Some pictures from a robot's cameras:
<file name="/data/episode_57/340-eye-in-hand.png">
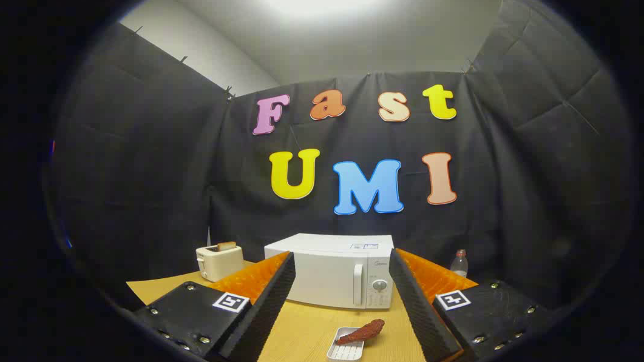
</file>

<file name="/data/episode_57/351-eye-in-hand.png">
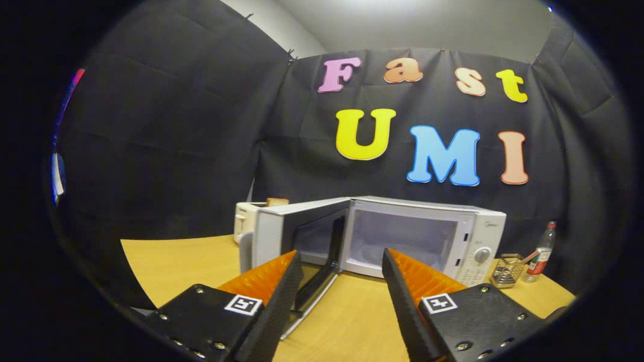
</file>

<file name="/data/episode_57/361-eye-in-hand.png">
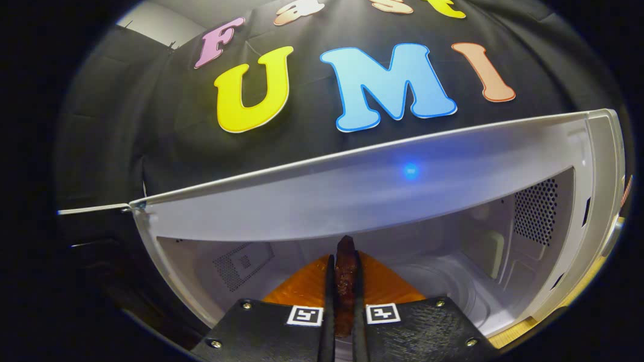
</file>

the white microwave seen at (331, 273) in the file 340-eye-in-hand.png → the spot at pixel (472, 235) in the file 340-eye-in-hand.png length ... 28.5 in
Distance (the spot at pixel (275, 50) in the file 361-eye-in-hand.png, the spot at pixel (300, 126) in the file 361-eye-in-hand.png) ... 14.6 in
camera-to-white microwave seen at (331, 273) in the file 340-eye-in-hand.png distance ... 19.9 in
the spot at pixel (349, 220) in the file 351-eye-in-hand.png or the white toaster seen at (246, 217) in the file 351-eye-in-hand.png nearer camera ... the spot at pixel (349, 220) in the file 351-eye-in-hand.png
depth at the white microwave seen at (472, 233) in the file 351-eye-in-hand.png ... 12.5 in
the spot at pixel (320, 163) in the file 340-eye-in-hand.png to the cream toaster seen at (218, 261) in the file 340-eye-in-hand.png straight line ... 29.2 in
